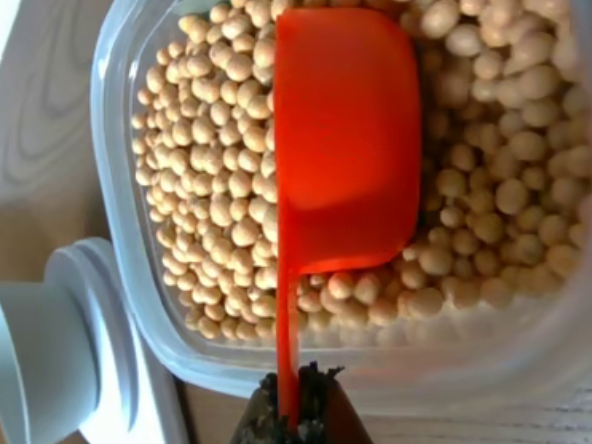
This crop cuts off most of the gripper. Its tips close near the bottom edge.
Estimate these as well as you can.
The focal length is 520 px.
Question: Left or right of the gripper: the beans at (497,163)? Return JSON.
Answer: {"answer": "right"}

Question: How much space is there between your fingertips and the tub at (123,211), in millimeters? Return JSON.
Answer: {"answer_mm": 108}

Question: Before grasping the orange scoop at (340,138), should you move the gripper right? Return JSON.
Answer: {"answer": true}

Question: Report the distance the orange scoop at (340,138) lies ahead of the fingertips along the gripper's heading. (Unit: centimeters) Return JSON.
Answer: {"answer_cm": 3.0}

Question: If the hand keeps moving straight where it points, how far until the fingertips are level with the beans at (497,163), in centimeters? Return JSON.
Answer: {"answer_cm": 2.9}

